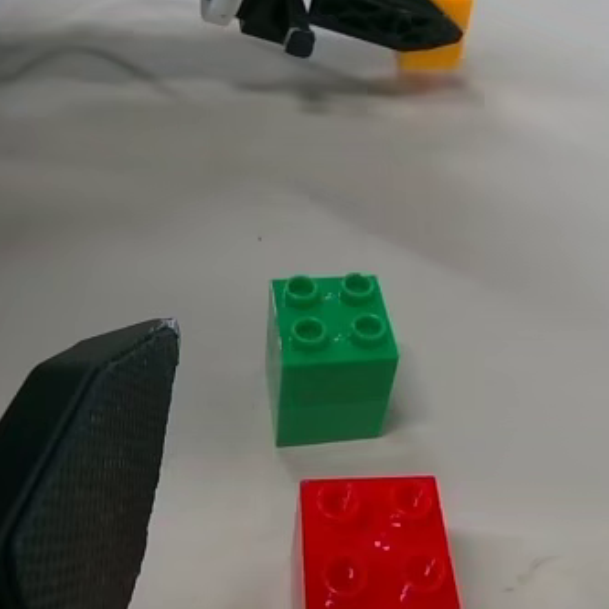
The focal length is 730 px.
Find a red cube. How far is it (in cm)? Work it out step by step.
Pixel: (372, 578)
Endpoints: (302, 580), (454, 580)
Size in pixels = 454 - 302 = 152 px
Physical size ≈ 3.2 cm
Depth = focal length × physical size / size in pixels = 730 × 3.2 / 152 = 15.4 cm
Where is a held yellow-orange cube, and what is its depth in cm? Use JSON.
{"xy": [456, 2], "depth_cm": 33.9}
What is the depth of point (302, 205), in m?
0.277
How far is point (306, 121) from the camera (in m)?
0.316
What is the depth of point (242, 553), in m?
0.183
